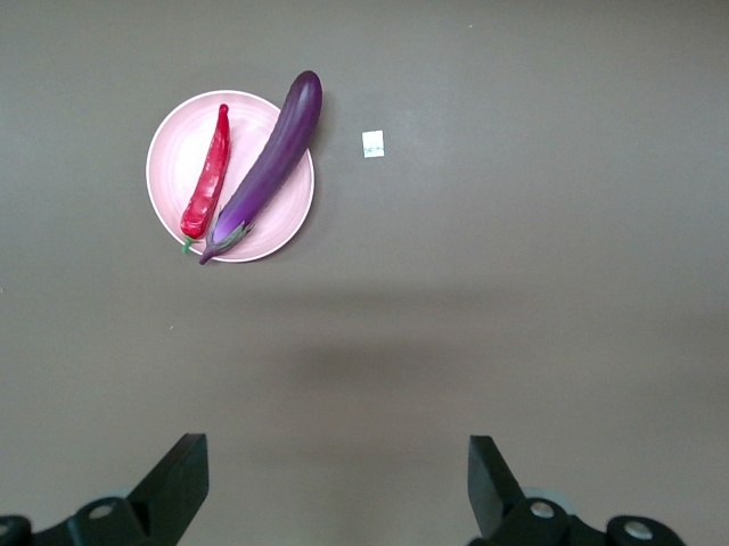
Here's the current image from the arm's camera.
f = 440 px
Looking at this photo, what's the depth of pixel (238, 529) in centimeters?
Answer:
Looks like 61.9 centimetres.
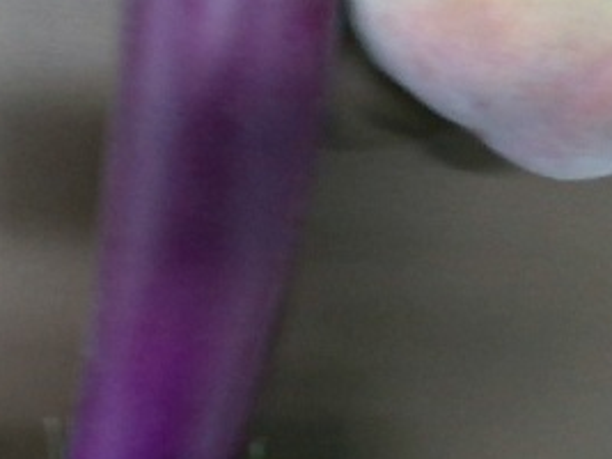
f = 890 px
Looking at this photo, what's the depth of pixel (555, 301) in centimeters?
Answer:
Looks like 22.4 centimetres.
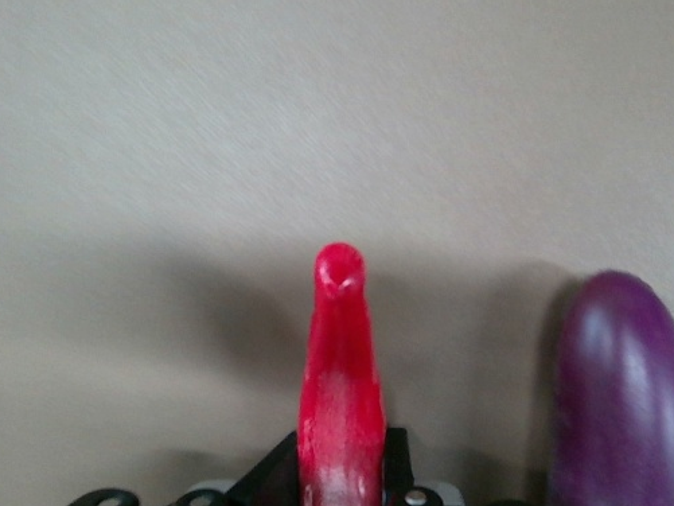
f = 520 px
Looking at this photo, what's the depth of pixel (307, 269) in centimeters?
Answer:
Looks like 15.5 centimetres.
